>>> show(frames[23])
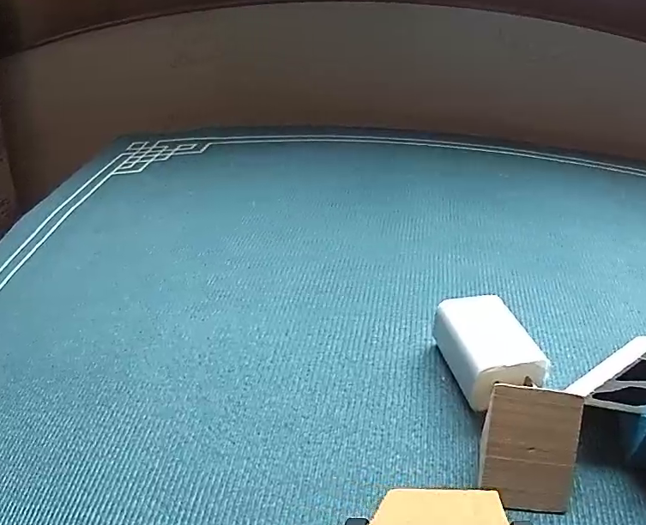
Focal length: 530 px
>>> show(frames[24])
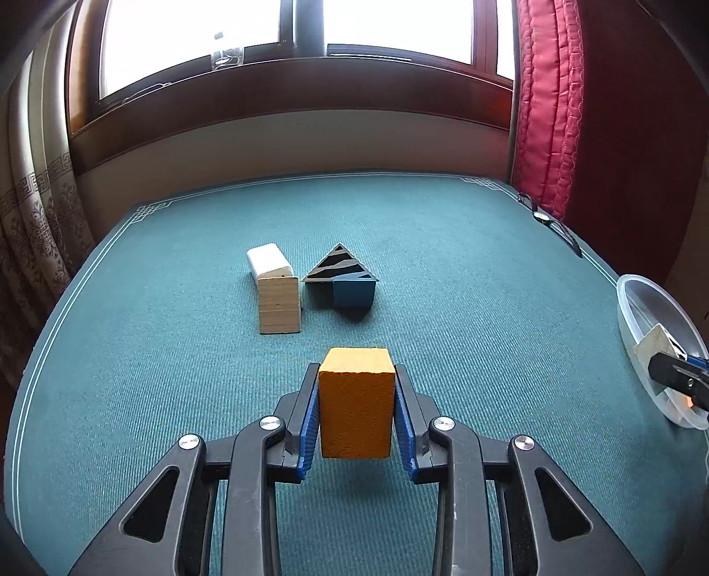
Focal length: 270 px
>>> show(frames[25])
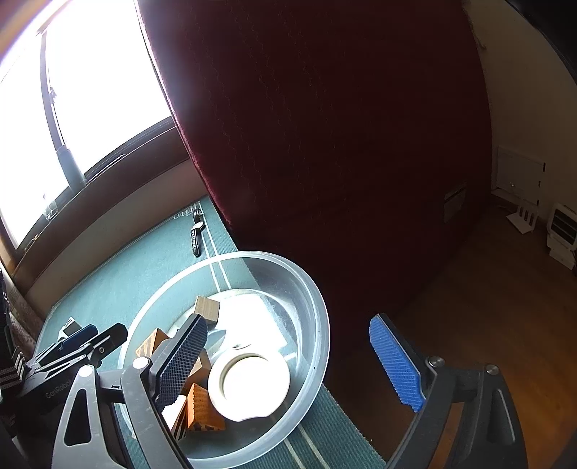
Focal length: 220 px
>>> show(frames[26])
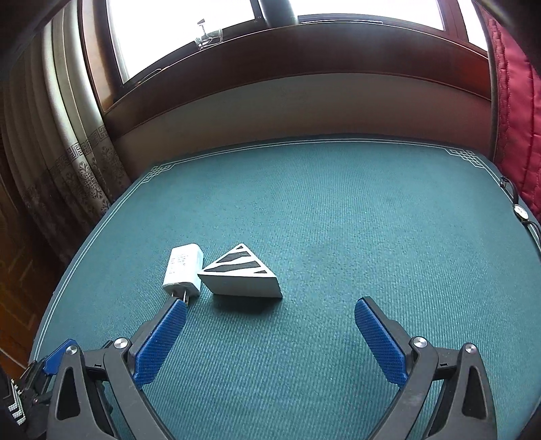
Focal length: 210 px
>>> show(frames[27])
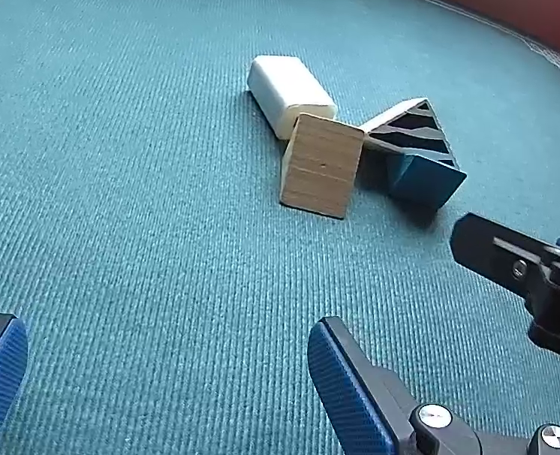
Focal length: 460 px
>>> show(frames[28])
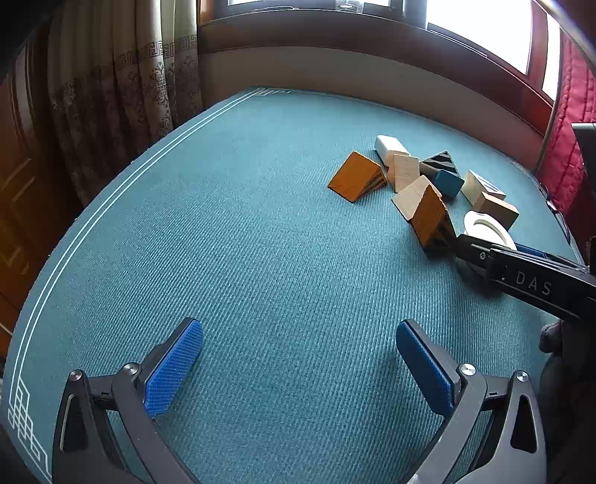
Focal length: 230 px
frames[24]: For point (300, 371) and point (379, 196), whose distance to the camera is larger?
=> point (379, 196)
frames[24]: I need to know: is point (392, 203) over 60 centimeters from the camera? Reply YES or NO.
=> NO
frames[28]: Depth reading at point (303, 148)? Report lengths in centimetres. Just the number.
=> 23.9
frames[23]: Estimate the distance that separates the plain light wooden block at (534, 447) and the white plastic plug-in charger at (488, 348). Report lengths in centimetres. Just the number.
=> 4.1
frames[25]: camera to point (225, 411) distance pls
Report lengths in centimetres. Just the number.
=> 12.3
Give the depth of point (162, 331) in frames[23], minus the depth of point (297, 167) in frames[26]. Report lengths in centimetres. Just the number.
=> -4.6
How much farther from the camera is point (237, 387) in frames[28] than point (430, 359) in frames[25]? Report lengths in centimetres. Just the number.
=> 2.9
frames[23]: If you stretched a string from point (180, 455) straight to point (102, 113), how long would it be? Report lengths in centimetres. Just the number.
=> 48.1
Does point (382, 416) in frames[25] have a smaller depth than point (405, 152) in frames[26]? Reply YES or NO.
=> NO
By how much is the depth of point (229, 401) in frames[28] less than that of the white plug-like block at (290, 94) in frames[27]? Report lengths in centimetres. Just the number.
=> 11.5
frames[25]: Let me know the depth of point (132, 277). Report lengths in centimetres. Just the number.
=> 36.6
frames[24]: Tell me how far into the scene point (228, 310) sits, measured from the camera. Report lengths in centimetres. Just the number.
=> 19.9
